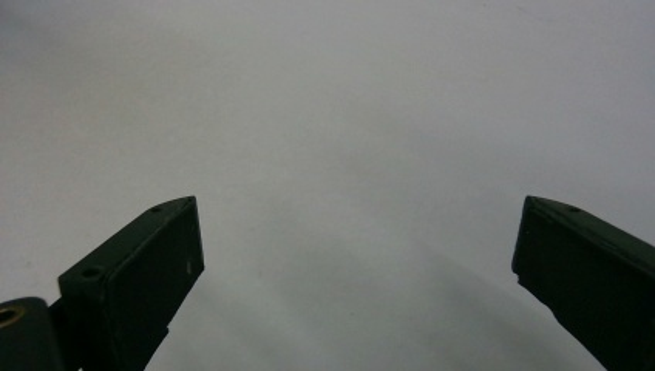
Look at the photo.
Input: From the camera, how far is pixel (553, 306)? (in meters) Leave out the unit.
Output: 0.078
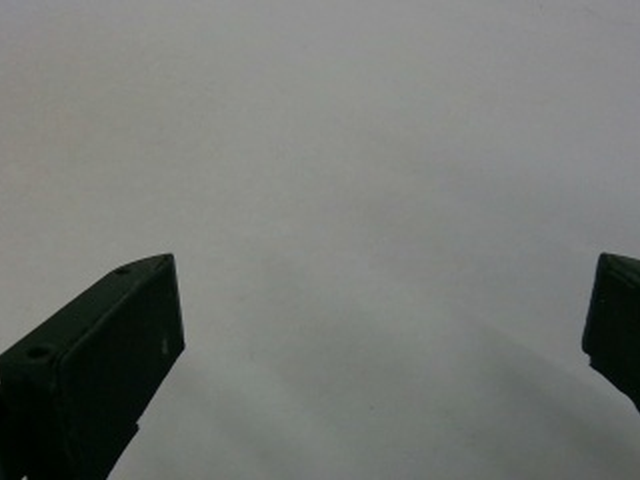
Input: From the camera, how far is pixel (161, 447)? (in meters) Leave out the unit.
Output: 0.114
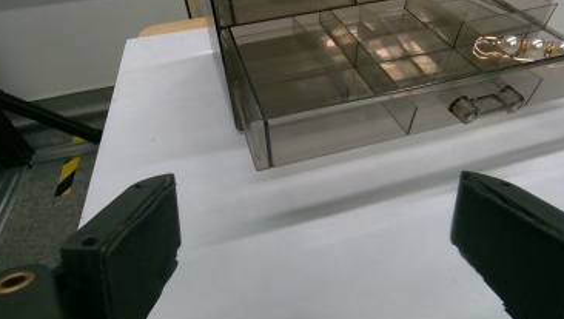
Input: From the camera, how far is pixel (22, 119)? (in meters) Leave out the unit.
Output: 1.285
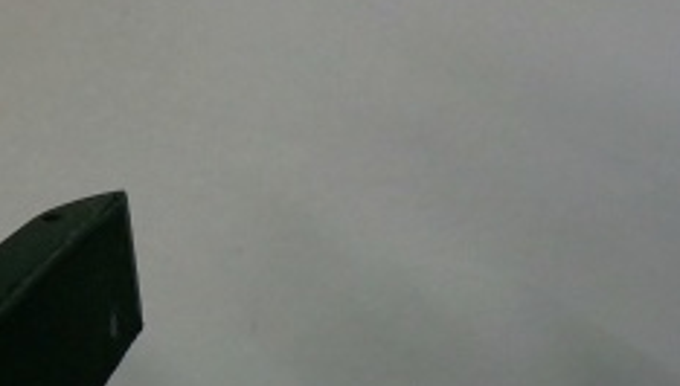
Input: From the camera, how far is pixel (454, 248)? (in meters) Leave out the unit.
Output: 0.137
